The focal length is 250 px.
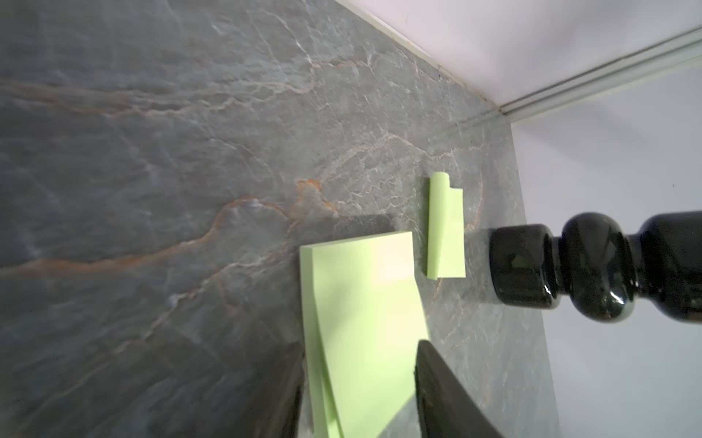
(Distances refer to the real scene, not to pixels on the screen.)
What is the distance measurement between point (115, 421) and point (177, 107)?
0.086 m

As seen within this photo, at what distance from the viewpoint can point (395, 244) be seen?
0.443ft

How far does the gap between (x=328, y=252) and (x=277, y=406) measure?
52mm

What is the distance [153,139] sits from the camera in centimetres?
7.7

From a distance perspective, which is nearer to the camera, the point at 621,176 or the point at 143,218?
the point at 143,218

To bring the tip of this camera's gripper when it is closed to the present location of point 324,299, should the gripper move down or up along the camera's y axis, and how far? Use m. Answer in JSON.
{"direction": "up", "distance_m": 0.021}

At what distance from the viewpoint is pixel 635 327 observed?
0.395 m

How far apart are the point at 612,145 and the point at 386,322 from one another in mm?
506

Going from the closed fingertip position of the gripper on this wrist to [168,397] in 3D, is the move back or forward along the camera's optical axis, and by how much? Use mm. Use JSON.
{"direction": "back", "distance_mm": 23}

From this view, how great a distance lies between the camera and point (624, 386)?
413 millimetres

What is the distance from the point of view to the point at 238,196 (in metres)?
0.093

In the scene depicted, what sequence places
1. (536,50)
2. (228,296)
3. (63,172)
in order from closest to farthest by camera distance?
(63,172), (228,296), (536,50)

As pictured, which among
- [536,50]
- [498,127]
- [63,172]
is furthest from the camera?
[498,127]

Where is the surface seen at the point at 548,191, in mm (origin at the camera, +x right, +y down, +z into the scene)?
(349, -42, 441)

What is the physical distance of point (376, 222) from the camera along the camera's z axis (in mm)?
148

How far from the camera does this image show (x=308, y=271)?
0.098 m

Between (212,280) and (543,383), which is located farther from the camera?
(543,383)

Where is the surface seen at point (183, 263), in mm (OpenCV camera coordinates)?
(-54, 14, 79)

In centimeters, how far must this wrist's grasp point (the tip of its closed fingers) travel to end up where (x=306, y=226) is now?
5.4

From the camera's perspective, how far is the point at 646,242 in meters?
0.208

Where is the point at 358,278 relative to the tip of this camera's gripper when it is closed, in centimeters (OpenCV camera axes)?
(0.2, -2.5, 1.3)

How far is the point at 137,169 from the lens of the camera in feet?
0.242

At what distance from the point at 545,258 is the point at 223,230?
0.286 meters

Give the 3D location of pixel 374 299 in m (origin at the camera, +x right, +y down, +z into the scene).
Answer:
(0.009, 0.035, 0.110)

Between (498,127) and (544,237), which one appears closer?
(544,237)

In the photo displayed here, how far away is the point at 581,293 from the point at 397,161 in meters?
0.217

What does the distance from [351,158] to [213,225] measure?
3.12 inches
